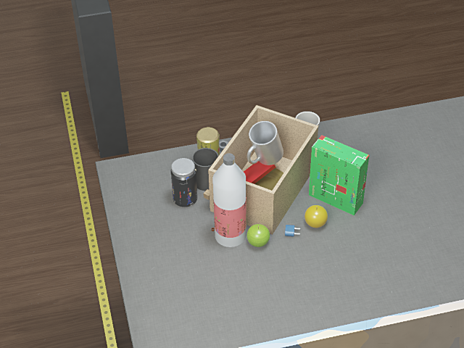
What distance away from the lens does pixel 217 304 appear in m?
2.522

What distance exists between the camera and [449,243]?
265.8 centimetres

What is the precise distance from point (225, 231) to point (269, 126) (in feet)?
1.117

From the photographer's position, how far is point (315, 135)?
2.757 meters

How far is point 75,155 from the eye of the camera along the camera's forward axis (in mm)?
2515

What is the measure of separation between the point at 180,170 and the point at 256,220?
0.256 meters

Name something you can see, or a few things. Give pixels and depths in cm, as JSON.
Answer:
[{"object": "block", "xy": [257, 172], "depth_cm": 278.5}, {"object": "box", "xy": [338, 175], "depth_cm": 266.0}]

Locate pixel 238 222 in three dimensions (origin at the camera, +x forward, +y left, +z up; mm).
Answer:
(2593, -17, -134)

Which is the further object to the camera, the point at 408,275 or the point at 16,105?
the point at 16,105

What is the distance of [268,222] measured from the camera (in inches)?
104.62

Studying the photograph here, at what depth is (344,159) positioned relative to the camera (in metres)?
2.610

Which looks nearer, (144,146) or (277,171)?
(277,171)

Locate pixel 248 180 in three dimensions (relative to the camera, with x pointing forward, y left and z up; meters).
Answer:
(2.787, -0.048, -0.020)

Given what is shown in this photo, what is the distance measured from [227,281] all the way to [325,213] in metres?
0.346

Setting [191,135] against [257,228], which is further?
[191,135]

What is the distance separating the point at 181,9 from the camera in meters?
4.933

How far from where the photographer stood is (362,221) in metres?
2.718

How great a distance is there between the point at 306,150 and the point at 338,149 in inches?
4.56
